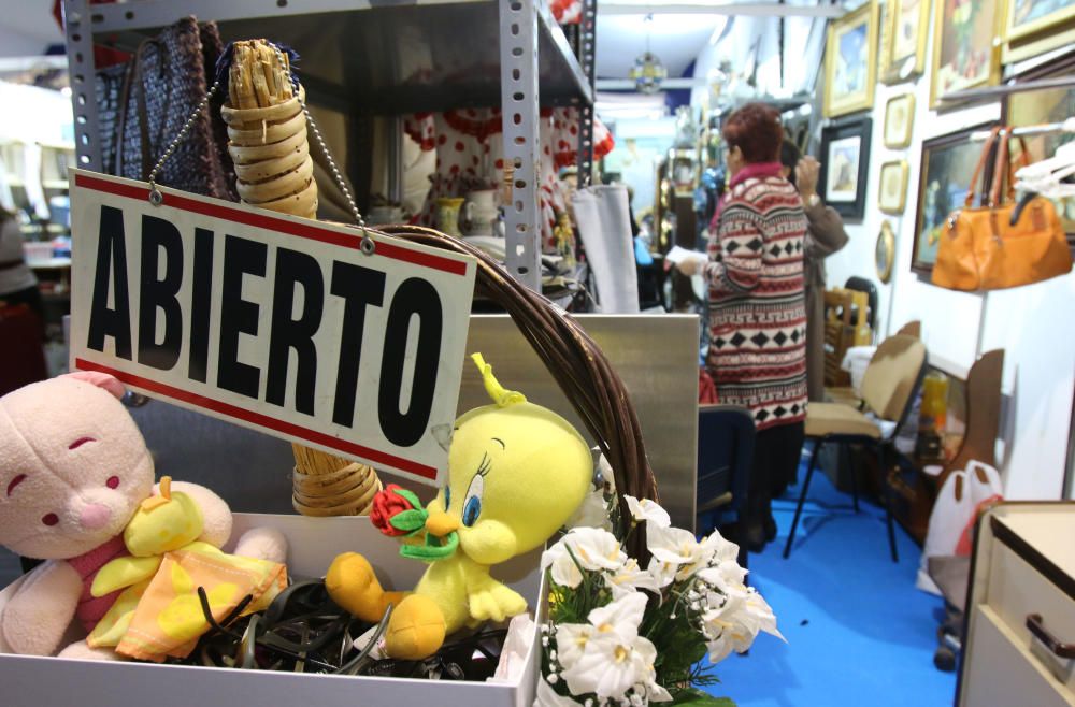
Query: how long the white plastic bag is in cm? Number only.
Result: 41
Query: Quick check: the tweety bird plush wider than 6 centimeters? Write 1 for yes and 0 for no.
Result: 1
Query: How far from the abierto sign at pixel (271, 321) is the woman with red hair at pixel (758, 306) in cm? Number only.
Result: 222
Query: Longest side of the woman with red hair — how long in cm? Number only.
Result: 138
